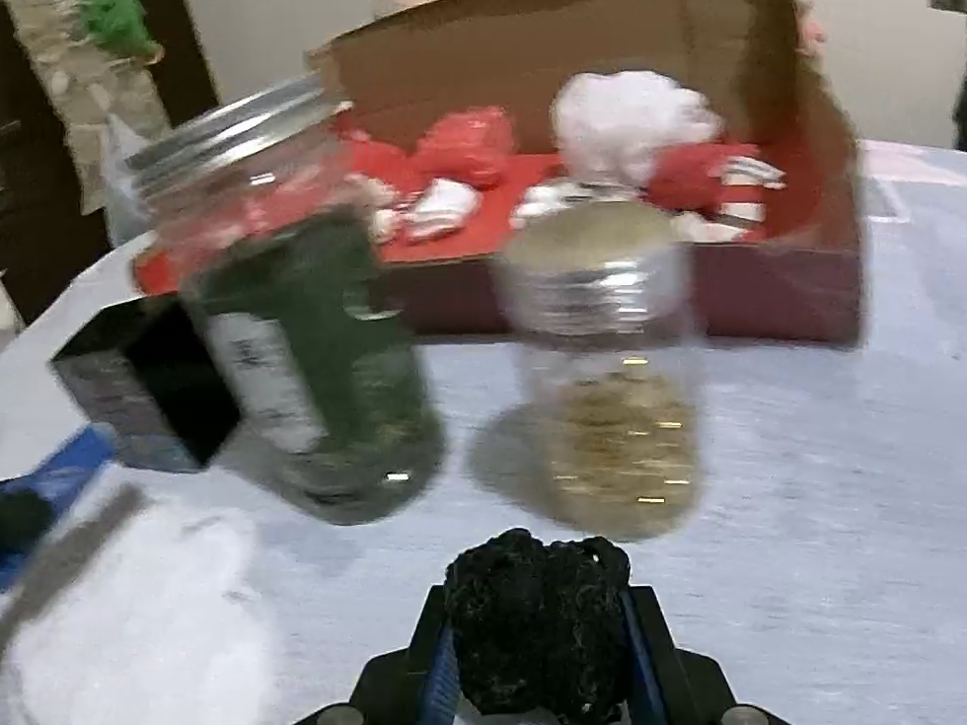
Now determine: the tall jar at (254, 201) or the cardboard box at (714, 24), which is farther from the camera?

The cardboard box

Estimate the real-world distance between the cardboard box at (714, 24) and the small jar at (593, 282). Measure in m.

0.344 meters

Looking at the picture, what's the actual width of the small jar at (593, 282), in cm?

4.0 centimeters

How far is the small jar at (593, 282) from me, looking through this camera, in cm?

11.4 centimeters

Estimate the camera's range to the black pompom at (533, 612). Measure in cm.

10.3 centimeters

